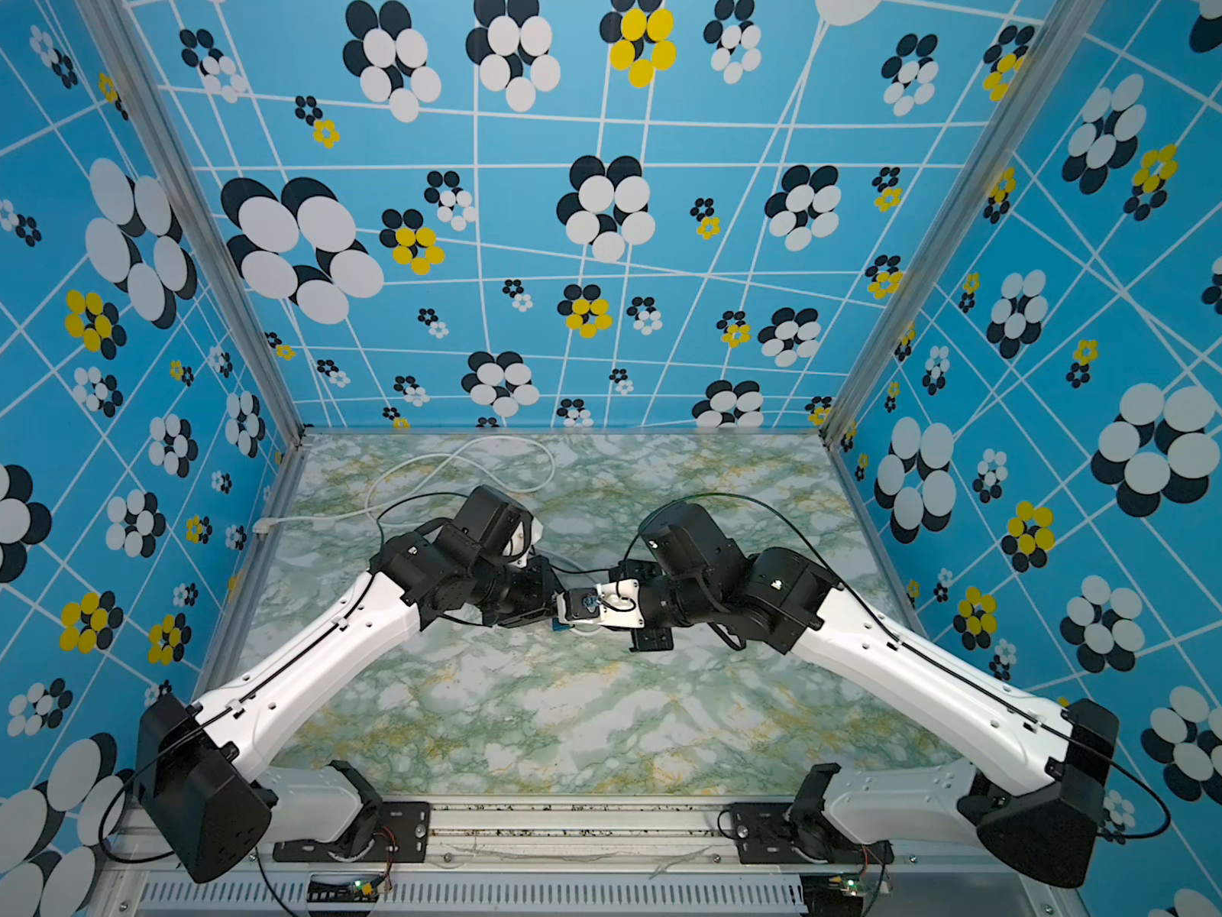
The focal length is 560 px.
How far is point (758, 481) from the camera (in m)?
1.145
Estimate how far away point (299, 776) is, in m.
0.566
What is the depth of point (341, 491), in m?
1.127
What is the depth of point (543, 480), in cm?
114.3
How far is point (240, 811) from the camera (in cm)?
41.2
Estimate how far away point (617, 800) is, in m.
0.786
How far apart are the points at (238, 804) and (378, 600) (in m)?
0.176
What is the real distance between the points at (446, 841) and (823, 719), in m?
0.576
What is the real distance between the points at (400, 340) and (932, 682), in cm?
97.0
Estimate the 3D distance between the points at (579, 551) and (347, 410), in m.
0.599
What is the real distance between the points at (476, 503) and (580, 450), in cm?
64.7
